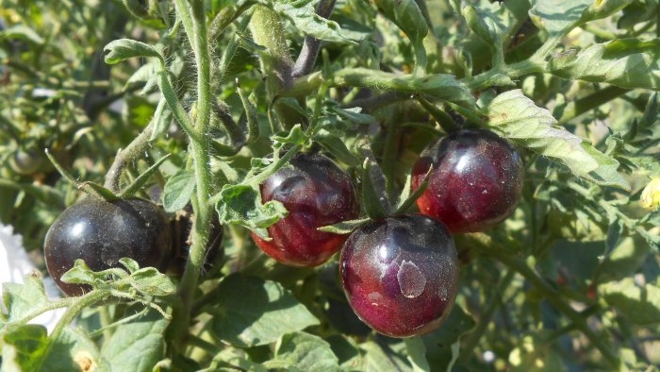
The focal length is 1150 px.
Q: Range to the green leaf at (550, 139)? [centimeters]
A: roughly 34.2 centimetres
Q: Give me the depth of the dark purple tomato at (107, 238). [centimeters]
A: roughly 38.1 centimetres
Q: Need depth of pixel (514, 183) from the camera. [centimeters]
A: roughly 38.6 centimetres
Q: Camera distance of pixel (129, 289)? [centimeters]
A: roughly 34.8 centimetres
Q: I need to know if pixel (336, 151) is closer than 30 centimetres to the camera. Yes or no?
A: no
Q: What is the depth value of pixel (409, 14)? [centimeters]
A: roughly 35.9 centimetres
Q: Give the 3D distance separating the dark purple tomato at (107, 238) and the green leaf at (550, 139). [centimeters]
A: roughly 14.8 centimetres
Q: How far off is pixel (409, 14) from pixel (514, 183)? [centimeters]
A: roughly 7.0 centimetres
